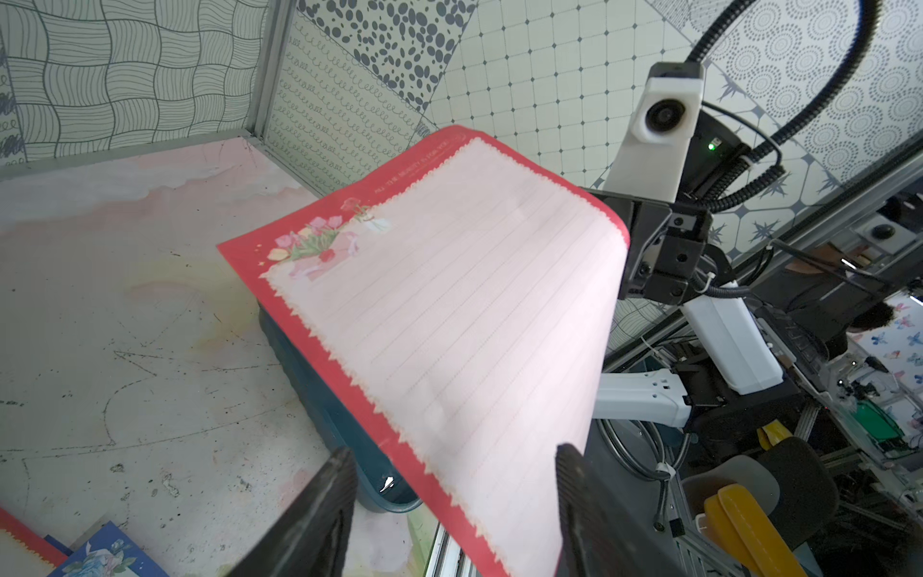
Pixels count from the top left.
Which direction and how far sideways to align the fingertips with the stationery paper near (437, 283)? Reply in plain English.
Looks like 0.008 m to the left.
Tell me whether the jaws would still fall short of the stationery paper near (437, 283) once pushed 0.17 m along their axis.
no
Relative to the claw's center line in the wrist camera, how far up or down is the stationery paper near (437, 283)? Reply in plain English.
Jog 0.019 m up.
